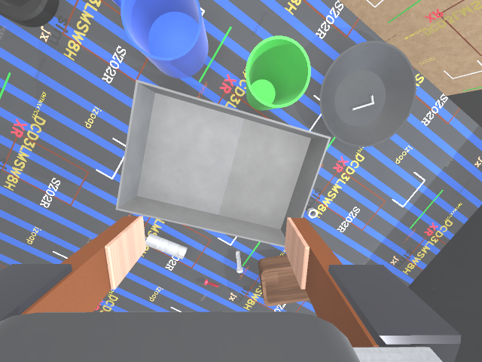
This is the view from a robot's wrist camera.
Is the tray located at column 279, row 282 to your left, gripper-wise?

No.

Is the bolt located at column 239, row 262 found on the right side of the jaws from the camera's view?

Yes.

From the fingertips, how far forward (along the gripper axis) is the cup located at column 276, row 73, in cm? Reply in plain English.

I'd say 20.9 cm.

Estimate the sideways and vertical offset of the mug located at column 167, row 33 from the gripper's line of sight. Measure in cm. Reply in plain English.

Needs 8.8 cm to the left and 19.2 cm up to point at the mug located at column 167, row 33.

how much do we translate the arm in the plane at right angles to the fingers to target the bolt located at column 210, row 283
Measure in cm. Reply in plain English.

Move the gripper 3.9 cm to the left and 22.8 cm down.

